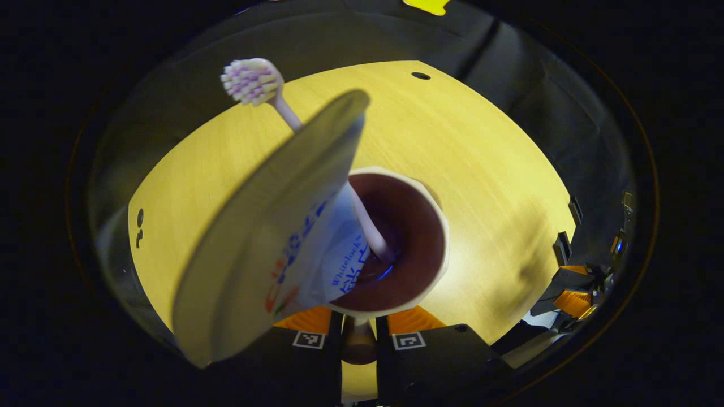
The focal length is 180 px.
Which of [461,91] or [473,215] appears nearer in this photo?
[473,215]

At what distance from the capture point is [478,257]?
0.667 feet

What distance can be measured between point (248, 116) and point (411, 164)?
1.074 ft

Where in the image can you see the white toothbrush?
[254,82]

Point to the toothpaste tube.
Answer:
(271, 237)

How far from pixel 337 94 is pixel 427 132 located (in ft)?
0.630

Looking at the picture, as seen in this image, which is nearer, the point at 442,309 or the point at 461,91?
the point at 442,309

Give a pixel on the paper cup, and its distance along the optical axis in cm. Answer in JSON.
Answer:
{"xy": [407, 237], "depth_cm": 12.4}

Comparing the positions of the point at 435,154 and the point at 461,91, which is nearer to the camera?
the point at 435,154

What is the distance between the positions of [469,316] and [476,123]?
401 mm

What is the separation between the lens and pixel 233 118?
0.861ft

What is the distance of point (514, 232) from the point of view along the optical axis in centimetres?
21.7

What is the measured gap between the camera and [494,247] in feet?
0.682

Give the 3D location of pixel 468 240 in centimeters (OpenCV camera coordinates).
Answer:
(14.4, 4.7, 21.0)

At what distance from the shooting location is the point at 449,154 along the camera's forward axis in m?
0.250

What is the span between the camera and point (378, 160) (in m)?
0.239

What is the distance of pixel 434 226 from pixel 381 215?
0.053 meters

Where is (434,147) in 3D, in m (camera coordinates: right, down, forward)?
(0.114, -0.110, 0.252)

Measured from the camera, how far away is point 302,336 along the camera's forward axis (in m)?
0.061

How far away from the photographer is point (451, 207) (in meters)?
0.222
